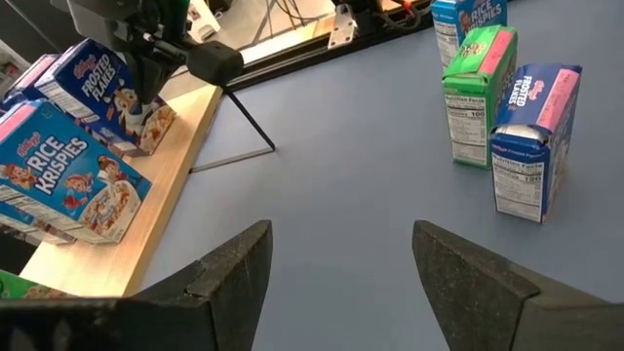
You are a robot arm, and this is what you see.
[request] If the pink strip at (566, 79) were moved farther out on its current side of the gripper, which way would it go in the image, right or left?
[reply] Right
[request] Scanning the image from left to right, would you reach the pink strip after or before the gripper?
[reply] After
